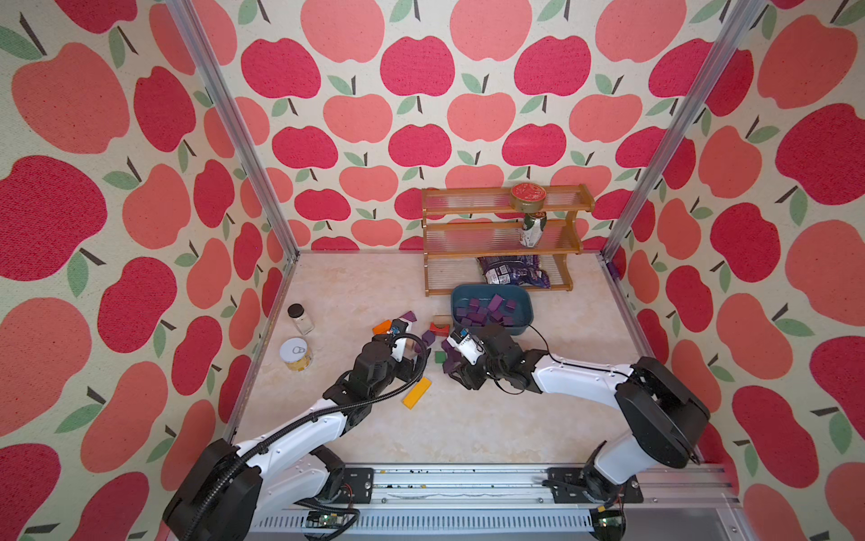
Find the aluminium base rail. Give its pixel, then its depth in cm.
(379, 503), 73.9 cm
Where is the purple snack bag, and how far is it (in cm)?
(496, 270), 108.5 cm
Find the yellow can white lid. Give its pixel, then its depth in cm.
(294, 352), 91.0 cm
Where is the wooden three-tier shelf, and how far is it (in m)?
(472, 237), 1.211 m
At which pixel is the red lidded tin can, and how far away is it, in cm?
(530, 197), 90.4 cm
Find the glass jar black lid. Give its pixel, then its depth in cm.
(297, 311), 94.6 cm
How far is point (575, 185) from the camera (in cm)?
100.7
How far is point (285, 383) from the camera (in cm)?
91.6
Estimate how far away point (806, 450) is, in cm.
59.6
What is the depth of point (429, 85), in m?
0.857
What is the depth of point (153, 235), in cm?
64.7
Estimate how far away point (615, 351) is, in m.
0.974
